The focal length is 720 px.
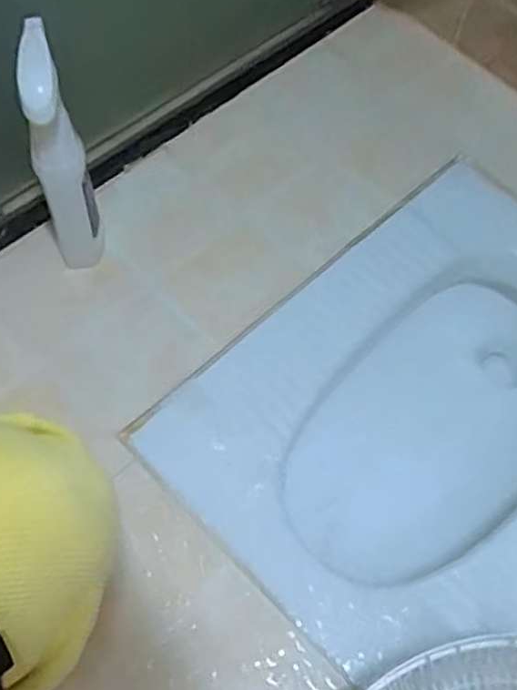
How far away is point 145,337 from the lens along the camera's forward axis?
2.656ft

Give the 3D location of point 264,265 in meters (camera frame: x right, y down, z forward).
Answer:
(0.007, -0.095, 0.860)

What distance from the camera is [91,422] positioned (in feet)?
2.454

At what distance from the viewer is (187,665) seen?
0.639 metres

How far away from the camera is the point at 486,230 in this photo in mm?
921

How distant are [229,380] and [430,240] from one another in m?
0.326

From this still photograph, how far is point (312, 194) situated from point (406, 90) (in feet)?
0.777

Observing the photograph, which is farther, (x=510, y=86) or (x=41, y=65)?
(x=510, y=86)

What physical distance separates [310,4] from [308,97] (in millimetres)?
189

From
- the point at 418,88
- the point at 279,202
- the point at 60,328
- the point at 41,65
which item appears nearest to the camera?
the point at 41,65

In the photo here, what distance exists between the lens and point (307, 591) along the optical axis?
2.269 feet

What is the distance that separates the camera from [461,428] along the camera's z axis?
937 mm

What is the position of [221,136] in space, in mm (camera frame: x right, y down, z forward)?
(-49, -276, 959)

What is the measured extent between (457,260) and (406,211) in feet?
0.307

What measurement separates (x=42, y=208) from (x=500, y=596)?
66.7 centimetres

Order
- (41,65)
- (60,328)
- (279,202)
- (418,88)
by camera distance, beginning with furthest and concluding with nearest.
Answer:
(418,88) → (279,202) → (60,328) → (41,65)

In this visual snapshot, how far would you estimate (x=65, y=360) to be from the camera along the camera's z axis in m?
0.782

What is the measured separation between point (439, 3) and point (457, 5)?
0.104ft

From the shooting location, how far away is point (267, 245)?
0.875 m

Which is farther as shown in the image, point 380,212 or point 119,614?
point 380,212

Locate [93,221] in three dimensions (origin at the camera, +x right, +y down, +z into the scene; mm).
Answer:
(-183, -137, 798)

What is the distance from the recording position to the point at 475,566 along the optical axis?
72.2 centimetres
